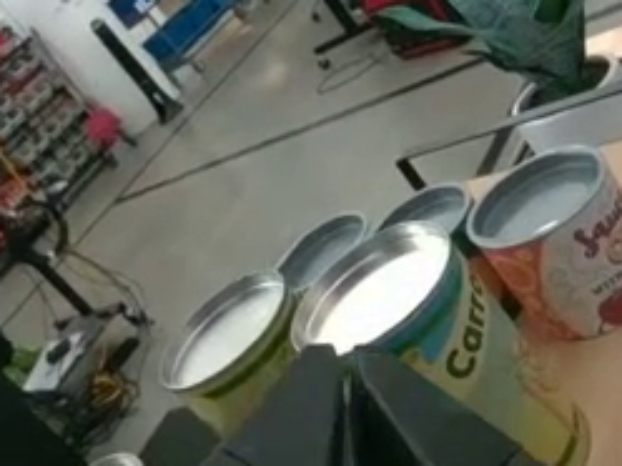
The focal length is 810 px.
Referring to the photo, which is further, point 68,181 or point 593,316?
point 68,181

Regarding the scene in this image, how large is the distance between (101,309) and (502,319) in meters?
3.346

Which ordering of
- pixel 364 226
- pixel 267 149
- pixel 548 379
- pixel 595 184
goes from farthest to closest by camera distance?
pixel 267 149 > pixel 364 226 > pixel 595 184 > pixel 548 379

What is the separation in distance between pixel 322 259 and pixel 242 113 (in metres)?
4.542

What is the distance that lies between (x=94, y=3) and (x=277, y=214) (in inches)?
93.34

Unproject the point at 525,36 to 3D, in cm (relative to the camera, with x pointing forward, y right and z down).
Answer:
(65.2, 16.9, -15.6)

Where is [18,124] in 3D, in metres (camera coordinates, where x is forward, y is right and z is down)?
(4.823, -1.769, -0.660)

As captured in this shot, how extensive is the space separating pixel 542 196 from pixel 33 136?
193.06 inches

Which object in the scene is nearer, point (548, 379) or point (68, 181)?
point (548, 379)

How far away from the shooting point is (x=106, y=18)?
196.27 inches

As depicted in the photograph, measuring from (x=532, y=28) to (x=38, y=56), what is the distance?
4.767 m

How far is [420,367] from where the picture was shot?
0.263 metres

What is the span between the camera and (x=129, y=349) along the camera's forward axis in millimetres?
3274

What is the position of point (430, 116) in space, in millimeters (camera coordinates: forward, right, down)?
(3121, 447, -443)

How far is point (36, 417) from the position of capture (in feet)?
8.115

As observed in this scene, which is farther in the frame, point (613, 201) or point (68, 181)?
point (68, 181)

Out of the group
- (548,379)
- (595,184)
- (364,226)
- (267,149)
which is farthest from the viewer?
(267,149)

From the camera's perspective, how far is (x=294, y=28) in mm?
5127

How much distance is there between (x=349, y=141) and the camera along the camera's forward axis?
343.9cm

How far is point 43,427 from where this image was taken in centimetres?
249.2

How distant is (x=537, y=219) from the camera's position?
34.3 centimetres

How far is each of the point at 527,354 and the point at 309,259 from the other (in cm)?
18.0

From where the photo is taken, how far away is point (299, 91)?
4.559m
